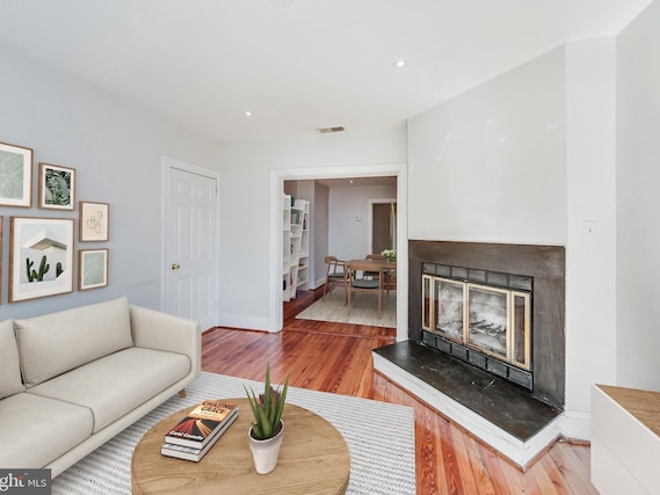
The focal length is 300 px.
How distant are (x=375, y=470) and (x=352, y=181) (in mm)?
5412

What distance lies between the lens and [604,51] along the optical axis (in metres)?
1.69

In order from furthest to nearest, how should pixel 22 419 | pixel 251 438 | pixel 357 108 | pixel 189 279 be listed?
1. pixel 189 279
2. pixel 357 108
3. pixel 22 419
4. pixel 251 438

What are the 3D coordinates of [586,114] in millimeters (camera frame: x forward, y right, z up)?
(1721, 1531, 795)

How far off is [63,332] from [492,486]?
8.51 ft

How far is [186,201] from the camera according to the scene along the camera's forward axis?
11.2ft

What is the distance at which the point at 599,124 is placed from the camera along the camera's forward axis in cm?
170

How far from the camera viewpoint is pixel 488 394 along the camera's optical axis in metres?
1.94

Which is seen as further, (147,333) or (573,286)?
(147,333)

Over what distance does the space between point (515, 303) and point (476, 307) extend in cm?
33

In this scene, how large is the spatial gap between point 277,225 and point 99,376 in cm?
229

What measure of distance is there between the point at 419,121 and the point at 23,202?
10.3 feet

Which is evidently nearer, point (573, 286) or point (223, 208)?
point (573, 286)

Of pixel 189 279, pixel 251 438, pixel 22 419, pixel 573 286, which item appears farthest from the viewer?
pixel 189 279

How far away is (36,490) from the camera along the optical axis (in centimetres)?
133

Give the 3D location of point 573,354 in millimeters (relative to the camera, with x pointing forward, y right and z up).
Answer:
(1781, 1503, -657)

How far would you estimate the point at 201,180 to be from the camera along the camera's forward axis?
361cm

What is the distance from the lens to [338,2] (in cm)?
153

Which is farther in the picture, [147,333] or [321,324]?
[321,324]

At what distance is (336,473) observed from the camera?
3.56 feet

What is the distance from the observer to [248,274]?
153 inches

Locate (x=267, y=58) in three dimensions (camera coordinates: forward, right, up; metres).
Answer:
(2.04, -0.42, 1.27)

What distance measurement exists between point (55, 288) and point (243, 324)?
2.03 meters
